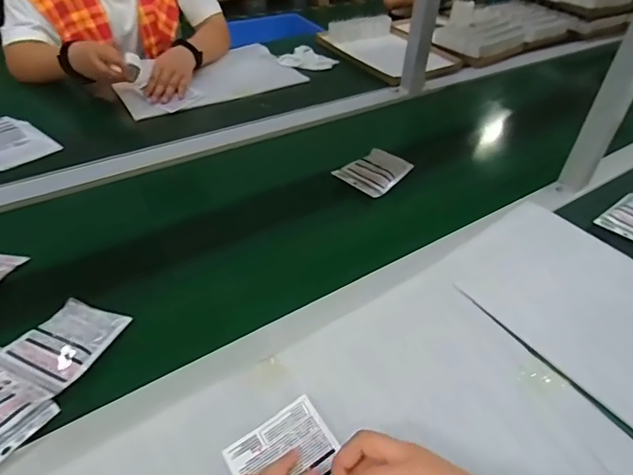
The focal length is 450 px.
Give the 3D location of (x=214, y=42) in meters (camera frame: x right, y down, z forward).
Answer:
(-0.252, -0.487, 1.122)

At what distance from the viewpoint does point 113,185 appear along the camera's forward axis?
0.823 metres

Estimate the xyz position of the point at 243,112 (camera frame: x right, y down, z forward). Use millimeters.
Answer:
(-155, -271, 978)

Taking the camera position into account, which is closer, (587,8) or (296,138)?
(296,138)

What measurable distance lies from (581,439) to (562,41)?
1.331 m

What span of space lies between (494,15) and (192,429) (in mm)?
1432

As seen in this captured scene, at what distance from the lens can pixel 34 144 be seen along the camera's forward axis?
0.792 m

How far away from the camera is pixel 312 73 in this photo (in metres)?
1.106

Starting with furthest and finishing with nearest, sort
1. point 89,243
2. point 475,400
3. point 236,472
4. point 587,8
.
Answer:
point 587,8, point 89,243, point 475,400, point 236,472

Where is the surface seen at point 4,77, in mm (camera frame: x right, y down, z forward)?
(-741, -383, 1107)

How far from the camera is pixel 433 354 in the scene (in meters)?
0.534

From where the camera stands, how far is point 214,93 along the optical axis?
1.102 m

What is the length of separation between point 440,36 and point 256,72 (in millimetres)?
584

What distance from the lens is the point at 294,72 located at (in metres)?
1.092

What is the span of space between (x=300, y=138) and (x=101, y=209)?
373mm

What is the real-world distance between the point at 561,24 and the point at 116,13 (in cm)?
134.9

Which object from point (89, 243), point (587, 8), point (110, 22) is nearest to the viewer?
point (89, 243)

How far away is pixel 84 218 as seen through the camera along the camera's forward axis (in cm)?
81.2

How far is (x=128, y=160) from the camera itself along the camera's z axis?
83.2 centimetres

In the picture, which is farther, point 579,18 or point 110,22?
point 579,18

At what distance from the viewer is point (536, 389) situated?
0.501m

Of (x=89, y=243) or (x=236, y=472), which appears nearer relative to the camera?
(x=236, y=472)

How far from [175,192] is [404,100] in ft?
1.882
